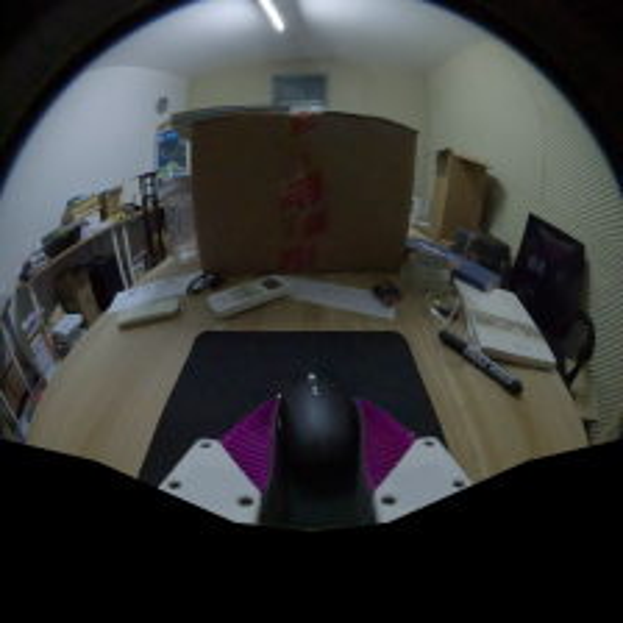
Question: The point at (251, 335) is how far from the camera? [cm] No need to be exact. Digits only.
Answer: 29

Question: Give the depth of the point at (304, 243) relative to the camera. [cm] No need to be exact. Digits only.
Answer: 43

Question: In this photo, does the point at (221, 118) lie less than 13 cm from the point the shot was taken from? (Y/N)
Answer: N

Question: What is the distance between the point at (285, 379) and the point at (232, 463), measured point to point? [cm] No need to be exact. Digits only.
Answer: 15

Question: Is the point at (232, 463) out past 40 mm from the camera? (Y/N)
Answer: Y

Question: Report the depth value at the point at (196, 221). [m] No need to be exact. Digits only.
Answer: 0.39

